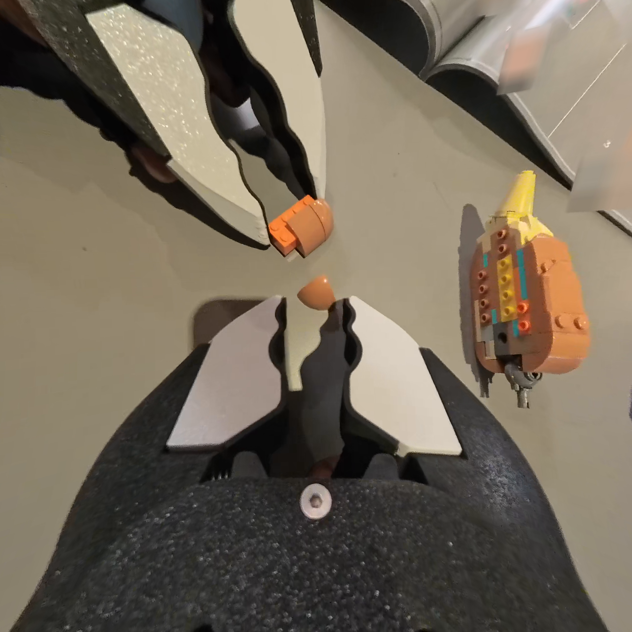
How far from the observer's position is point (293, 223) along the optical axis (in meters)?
0.138

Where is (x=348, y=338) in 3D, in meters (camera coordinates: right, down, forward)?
(0.013, 0.009, 0.104)

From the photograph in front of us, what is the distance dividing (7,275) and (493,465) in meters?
0.226

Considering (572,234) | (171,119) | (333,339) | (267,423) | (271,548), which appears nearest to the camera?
(271,548)

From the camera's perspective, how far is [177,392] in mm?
76

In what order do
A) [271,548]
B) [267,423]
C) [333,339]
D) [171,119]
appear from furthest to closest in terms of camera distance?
[333,339] > [171,119] > [267,423] > [271,548]

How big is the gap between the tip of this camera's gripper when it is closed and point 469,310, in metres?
0.092

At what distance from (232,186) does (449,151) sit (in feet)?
0.486

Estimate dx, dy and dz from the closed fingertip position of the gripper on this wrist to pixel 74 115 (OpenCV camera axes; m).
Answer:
(-0.146, -0.114, 0.016)

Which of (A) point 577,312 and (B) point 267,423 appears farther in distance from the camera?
(A) point 577,312

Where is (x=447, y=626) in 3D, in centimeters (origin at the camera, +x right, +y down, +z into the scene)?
(1.9, 4.4, 3.7)

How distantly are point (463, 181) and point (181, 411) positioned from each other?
20.1 centimetres

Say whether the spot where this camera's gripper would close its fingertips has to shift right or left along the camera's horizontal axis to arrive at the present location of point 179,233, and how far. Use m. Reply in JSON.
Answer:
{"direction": "left", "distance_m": 0.078}

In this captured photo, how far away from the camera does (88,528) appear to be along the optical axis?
1.93 inches

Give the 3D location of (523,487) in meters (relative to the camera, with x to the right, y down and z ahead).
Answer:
(0.044, 0.037, 0.057)

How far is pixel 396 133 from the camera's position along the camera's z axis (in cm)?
17.6

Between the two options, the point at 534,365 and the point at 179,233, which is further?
the point at 179,233

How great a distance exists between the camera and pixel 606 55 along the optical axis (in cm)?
18.5

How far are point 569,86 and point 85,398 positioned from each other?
345mm

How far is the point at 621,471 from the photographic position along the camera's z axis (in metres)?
0.143

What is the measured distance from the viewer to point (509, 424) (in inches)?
5.68

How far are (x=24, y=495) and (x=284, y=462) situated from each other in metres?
0.119

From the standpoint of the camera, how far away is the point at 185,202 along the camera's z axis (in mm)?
156

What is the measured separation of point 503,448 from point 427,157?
17.8 cm

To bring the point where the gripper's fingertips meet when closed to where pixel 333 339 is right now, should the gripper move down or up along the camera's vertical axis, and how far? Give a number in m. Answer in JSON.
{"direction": "down", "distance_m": 0.021}

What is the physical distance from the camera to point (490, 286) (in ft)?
0.464

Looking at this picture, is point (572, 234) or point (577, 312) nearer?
point (577, 312)
